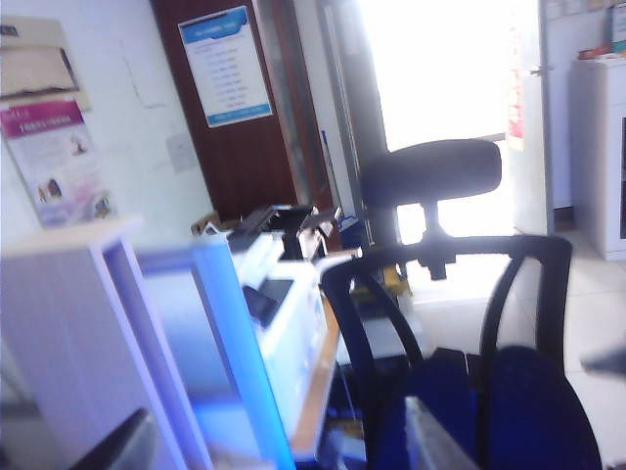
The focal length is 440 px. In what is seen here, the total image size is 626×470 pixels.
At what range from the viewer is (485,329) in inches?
36.98

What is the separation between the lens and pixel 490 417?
842 mm

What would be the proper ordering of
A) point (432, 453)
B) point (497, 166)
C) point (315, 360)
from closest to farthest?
point (432, 453)
point (497, 166)
point (315, 360)

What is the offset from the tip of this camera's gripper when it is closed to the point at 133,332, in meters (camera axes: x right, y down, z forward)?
(-0.254, 0.097, 0.531)

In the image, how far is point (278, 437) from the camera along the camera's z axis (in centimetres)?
80.3

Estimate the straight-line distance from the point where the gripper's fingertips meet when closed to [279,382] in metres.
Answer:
0.817

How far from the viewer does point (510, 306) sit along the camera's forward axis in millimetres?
942

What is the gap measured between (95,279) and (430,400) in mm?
590

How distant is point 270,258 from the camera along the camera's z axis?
3.604ft

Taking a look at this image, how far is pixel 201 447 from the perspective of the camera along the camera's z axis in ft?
2.477

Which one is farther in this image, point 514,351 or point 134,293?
point 514,351

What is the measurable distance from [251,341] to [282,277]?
0.400 meters

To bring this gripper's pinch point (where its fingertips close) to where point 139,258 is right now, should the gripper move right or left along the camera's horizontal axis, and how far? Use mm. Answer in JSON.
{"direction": "left", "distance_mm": 271}

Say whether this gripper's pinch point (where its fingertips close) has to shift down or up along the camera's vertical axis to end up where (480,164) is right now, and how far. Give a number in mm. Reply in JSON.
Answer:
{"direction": "up", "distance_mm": 170}

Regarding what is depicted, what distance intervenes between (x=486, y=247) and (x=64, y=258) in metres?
0.771

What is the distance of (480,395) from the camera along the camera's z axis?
2.856 ft

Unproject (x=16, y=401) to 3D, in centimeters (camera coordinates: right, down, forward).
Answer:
(-57.5, 31.2, 83.6)

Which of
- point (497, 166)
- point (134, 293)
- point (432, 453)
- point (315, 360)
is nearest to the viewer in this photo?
point (432, 453)

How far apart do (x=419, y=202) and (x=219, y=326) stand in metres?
0.445

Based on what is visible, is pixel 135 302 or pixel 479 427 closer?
pixel 135 302

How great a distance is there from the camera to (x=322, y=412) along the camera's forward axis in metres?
0.972

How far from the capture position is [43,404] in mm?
679

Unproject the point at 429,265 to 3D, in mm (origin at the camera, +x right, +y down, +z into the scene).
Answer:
(240, 66, 981)

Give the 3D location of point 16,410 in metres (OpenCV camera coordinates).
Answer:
(-0.579, 0.331, 0.841)

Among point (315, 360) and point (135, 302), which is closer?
point (135, 302)

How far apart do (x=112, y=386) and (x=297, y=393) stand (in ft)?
1.427

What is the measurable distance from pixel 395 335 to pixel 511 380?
0.879 ft
